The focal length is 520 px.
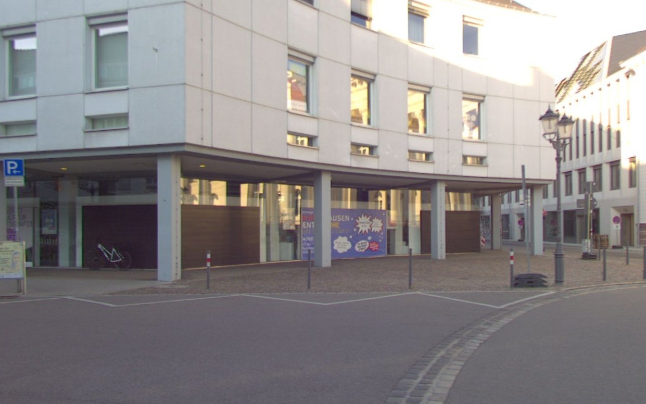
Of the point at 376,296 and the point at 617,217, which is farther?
the point at 617,217

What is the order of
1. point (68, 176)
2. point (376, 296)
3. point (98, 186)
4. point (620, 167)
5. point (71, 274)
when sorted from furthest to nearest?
point (620, 167) > point (98, 186) > point (68, 176) > point (71, 274) > point (376, 296)

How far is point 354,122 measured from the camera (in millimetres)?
20323

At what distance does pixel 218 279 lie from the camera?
15566 millimetres

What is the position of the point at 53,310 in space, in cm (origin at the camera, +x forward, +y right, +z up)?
(989, -504, -198)

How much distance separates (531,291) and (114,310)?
905cm

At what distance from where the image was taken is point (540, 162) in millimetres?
24915

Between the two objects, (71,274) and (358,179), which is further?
(358,179)

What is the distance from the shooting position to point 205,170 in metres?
17.8

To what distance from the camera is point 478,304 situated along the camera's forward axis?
397 inches

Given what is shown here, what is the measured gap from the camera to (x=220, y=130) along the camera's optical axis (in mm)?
15188

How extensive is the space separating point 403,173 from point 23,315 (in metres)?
15.2

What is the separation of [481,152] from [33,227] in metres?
18.7

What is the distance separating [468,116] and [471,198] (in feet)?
17.8

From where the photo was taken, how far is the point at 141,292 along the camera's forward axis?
12973 millimetres

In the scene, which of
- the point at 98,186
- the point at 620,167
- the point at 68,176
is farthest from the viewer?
the point at 620,167

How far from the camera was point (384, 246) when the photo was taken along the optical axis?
2478 cm

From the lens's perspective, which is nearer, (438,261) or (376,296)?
(376,296)

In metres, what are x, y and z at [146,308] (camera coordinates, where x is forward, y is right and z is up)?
(9.96, -3.36, -1.98)

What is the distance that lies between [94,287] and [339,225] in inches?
449

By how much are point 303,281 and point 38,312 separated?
24.2 ft

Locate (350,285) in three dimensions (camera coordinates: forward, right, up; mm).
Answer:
(14077, 758, -2203)

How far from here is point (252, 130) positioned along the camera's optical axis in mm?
16221
